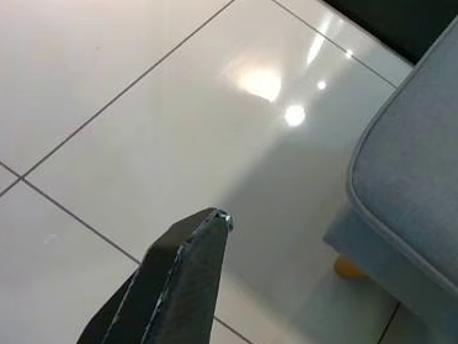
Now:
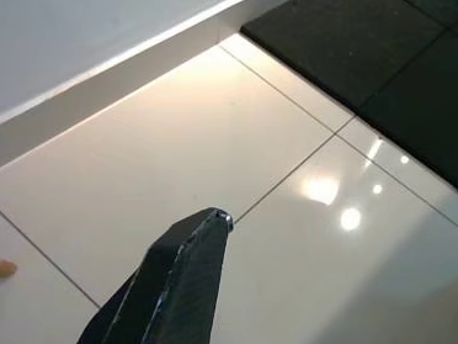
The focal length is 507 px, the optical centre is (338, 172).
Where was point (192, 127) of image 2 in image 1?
out of view
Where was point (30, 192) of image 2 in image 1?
out of view
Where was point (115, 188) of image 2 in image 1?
[3, 36]
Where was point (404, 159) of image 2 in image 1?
[326, 11]
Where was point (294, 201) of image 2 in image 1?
[208, 51]
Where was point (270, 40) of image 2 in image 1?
out of view
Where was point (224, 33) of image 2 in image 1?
out of view
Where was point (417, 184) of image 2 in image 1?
[340, 35]
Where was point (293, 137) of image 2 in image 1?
out of view
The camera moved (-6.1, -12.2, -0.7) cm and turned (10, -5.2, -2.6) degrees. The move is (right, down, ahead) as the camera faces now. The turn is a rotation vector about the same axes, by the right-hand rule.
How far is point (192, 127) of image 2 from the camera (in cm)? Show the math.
Same point in image 1: out of view, so can't triangulate
Estimated depth: about 105.0 cm
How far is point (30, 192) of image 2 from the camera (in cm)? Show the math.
Same point in image 1: out of view, so can't triangulate
Estimated depth: about 87.8 cm
